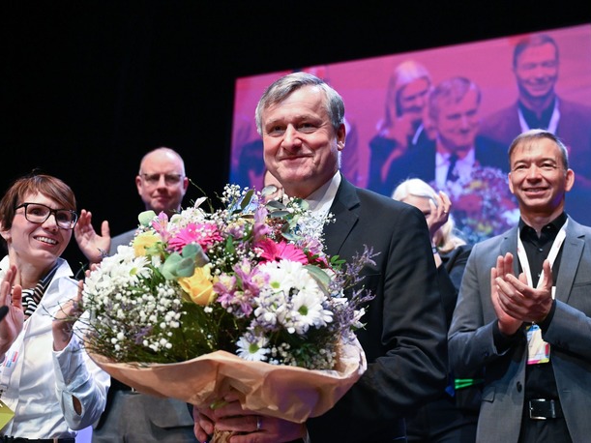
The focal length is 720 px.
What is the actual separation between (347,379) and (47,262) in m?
1.69

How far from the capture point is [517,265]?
3147 mm

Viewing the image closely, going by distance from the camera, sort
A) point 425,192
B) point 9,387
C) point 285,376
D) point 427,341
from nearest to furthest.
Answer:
1. point 285,376
2. point 427,341
3. point 9,387
4. point 425,192

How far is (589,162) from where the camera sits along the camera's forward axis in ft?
15.5

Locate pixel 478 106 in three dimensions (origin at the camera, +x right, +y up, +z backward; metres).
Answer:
(1.33, 0.83, -5.23)

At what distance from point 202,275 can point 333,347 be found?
1.12 ft

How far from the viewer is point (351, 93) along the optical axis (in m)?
5.84

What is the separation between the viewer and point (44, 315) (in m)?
2.60

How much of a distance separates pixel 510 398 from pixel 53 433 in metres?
1.74

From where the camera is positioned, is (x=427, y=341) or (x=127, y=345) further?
(x=427, y=341)

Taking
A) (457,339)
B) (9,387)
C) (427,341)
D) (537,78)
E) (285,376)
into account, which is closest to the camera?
(285,376)

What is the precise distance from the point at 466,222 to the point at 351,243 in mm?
3150

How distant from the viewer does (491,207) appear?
4965 mm

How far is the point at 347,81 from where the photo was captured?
5904 millimetres

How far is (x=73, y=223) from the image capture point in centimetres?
292

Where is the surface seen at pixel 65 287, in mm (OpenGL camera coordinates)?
(-906, -261, -2845)

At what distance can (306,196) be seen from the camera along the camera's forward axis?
7.28 feet

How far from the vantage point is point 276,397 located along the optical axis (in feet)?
5.03

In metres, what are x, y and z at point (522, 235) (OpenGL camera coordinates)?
(1.02, -0.06, -3.24)

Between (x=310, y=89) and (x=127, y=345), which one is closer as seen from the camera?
(x=127, y=345)

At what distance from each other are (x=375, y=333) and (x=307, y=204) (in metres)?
0.45

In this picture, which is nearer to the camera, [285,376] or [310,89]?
[285,376]

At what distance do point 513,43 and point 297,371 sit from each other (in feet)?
14.1
